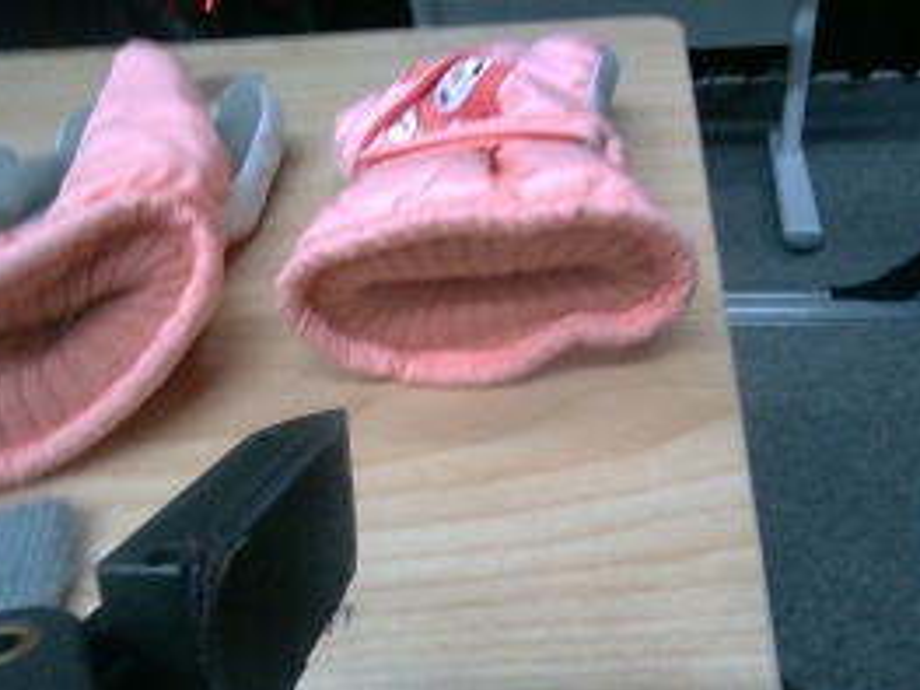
Before I pick it up, is the pink glove at <487, 253> wider than 52 mm?
A. No B. Yes
Answer: B.
